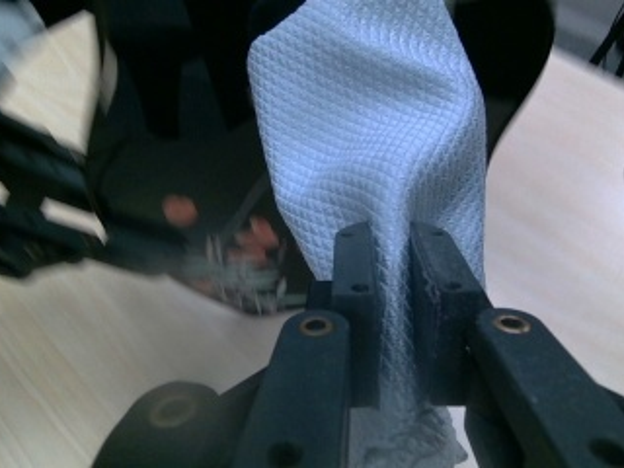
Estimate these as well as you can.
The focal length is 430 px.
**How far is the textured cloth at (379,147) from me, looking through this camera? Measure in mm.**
103mm

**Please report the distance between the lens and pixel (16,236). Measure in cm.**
19.1cm

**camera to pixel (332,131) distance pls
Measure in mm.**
117mm

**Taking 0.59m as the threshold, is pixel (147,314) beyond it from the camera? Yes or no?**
no

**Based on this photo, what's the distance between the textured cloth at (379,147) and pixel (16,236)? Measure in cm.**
16.8cm

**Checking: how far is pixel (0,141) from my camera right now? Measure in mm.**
210mm

